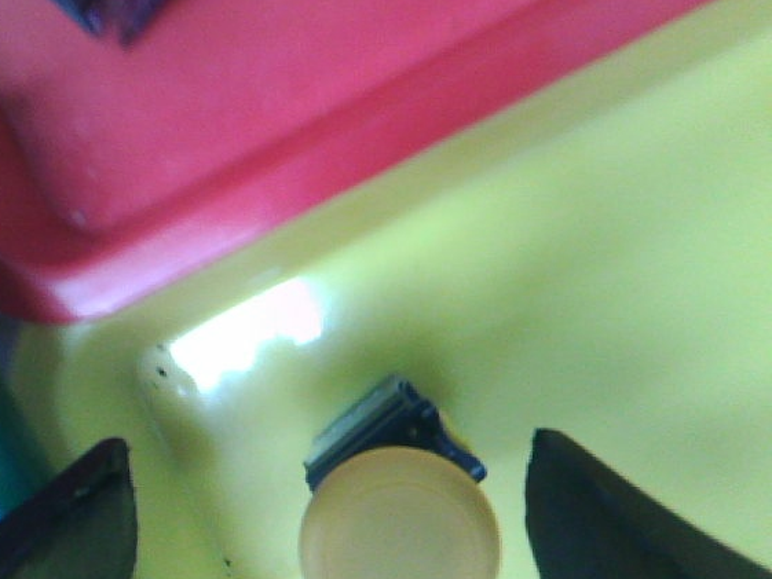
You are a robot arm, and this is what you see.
In a vertically flipped version of this photo, is the red tray seen at column 168, row 112 on the left or right? left
I want a half-size crop that includes the part of the yellow tray seen at column 607, row 263. Which half do I discard, left or right? left
